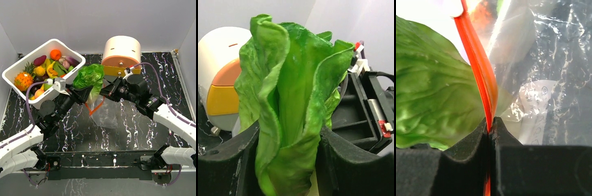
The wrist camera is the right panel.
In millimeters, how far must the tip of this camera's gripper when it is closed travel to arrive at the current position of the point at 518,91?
445

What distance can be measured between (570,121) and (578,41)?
174 mm

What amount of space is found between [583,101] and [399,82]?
352mm

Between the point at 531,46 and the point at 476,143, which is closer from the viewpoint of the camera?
the point at 476,143

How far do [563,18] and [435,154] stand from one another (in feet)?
1.436

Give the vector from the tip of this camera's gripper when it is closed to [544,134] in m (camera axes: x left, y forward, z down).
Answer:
(-0.142, 0.328, 0.080)

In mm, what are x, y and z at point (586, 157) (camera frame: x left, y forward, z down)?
(-17, 32, 11)

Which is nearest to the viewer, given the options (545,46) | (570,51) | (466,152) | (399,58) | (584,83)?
(466,152)

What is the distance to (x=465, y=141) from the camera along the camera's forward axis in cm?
9.4

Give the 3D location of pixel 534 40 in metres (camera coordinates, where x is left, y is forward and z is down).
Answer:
(-0.113, 0.486, -0.158)

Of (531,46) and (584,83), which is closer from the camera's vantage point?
(584,83)

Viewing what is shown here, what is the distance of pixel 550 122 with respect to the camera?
45.4 centimetres

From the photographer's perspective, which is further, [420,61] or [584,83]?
[584,83]

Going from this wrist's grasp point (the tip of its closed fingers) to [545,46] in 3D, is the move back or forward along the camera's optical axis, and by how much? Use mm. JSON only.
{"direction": "forward", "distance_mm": 304}

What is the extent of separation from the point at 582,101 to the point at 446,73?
0.324 m

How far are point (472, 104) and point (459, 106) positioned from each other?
11 millimetres

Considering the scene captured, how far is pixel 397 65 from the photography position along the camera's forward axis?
0.100 m

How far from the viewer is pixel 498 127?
4.73 inches

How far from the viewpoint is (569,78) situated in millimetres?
390

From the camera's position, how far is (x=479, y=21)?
0.519m

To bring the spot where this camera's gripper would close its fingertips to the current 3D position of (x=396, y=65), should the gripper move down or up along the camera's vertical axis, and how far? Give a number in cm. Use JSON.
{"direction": "up", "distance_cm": 3.7}

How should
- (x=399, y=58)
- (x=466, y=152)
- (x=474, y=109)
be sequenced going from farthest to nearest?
(x=474, y=109)
(x=399, y=58)
(x=466, y=152)

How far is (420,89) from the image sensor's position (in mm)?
110

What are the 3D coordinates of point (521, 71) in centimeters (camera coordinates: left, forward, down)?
(-8.9, 56.1, -8.3)

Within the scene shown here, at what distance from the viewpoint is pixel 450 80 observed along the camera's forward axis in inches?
4.92

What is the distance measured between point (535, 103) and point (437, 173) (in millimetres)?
485

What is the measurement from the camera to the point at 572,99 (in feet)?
1.265
